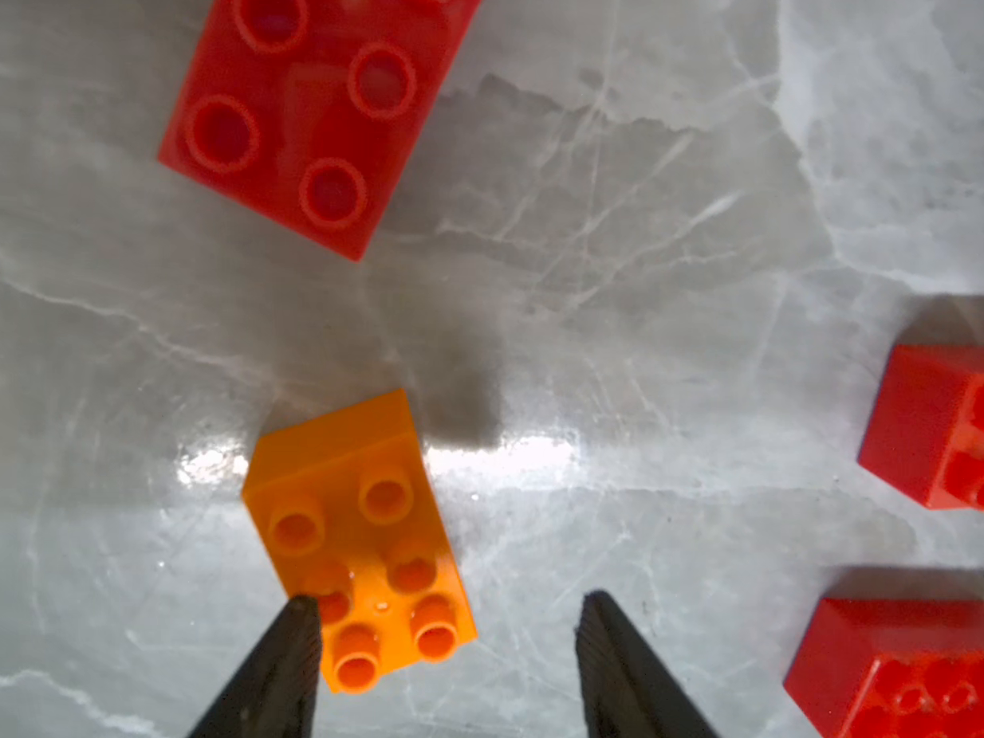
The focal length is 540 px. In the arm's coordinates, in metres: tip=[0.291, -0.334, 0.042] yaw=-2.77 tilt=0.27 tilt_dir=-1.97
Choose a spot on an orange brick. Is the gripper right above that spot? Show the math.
Orange brick: at (356, 539)
Going straight down, the gripper lands at: (439, 596)
Offset right in the image ≈ -0.015 m
Offset up in the image ≈ 0.012 m
Image right, in the arm's axes = (cos(yaw), sin(yaw)) = (cos(-2.77), sin(-2.77)) = (-0.932, -0.363)
Image up, in the arm's axes = (-sin(yaw), cos(yaw)) = (0.363, -0.932)
Move = offset right × image right + offset up × image up = -0.015 × (-0.932, -0.363) + 0.012 × (0.363, -0.932) = (0.018, -0.006) m
New position = tip + move = (0.291, -0.334) + (0.018, -0.006) = (0.309, -0.340) m
Distance to move = √(0.018² + (-0.006)²) = 0.019 m
Lined up (within 0.02 m)? 0.019 < 0.02, so yes
